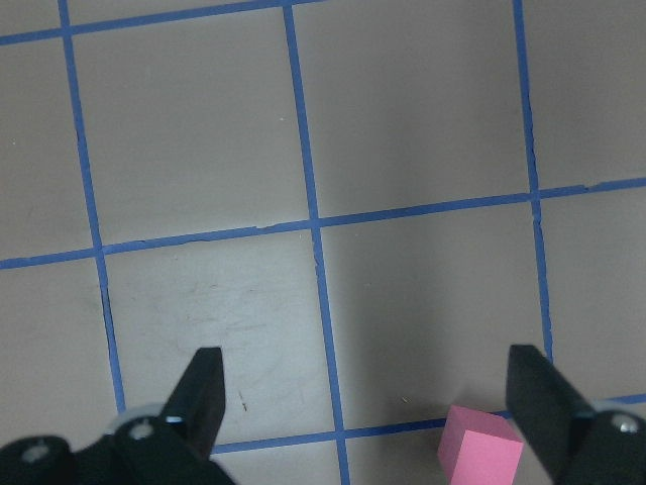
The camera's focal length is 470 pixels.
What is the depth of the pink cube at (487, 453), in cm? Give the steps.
True size ≈ 7.8 cm
Edges: (441, 441), (518, 461)
Apparent size = √((518 − 441)² + (461 − 441)²) = 80 px
Distance = focal length × true size / apparent size = 470 × 7.8 / 80 = 45.8 cm
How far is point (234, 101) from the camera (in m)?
0.503
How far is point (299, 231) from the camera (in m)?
0.511
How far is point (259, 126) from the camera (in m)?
0.504
